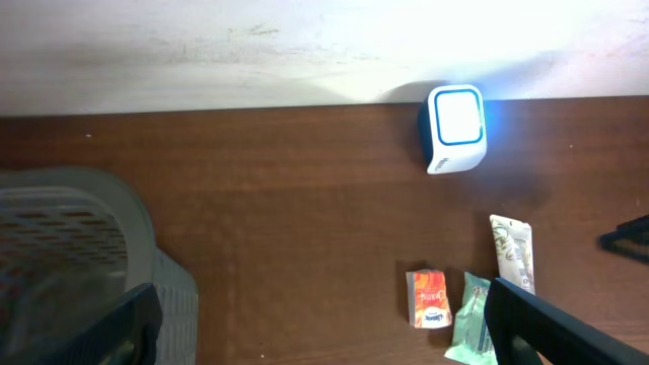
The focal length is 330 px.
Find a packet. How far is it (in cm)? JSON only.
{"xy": [429, 309], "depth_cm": 45.9}
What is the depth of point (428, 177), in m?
0.560
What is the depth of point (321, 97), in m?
0.579
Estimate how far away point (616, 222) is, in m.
0.551
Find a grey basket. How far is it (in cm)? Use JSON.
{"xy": [79, 252], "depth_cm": 39.1}
